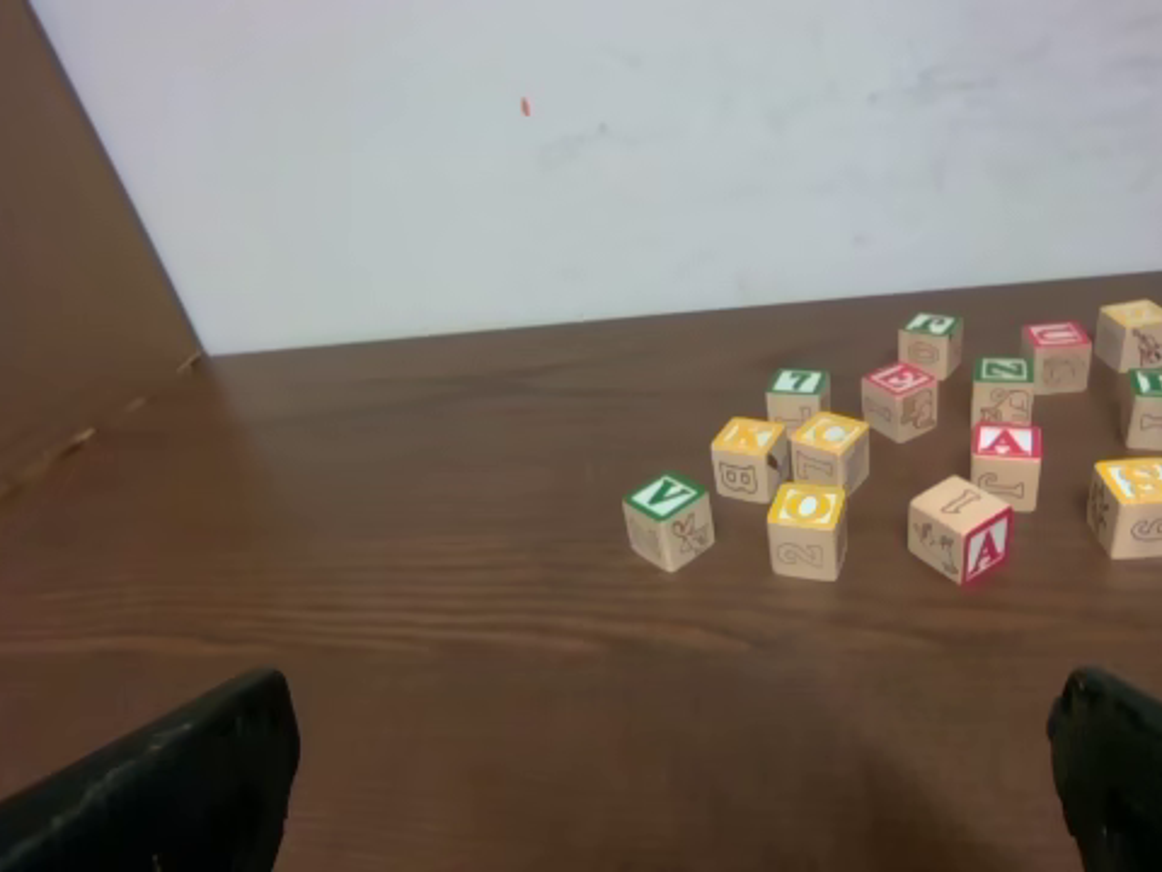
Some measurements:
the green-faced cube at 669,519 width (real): 4.2 cm.
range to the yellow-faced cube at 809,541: 33.6 cm.
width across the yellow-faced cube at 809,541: 3.3 cm.
